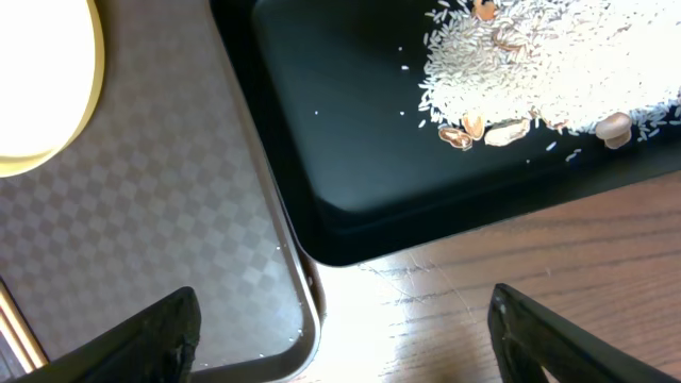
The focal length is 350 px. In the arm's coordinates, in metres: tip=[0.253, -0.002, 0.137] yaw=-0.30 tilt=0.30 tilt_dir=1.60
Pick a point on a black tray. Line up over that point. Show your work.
Black tray: pixel (384, 190)
Going straight down, the gripper lands at: (359, 209)
Gap right in the picture ~ 0.018 m
Gap up in the picture ~ 0.014 m
Picture right, in the arm's axes = (cos(yaw), sin(yaw)) = (cos(-0.30), sin(-0.30)) = (0.955, -0.296)
Picture up, in the arm's axes = (-sin(yaw), cos(yaw)) = (0.296, 0.955)
Move = gap right * picture right + gap up * picture up = 0.018 * (0.955, -0.296) + 0.014 * (0.296, 0.955) = (0.021, 0.008) m
New position = tip + move = (0.253, -0.002) + (0.021, 0.008) = (0.274, 0.006) m
Distance to move = sqrt(0.021**2 + 0.008**2) = 0.022 m
Lined up to begin with (within 0.02 m)? 0.022 >= 0.02, so no
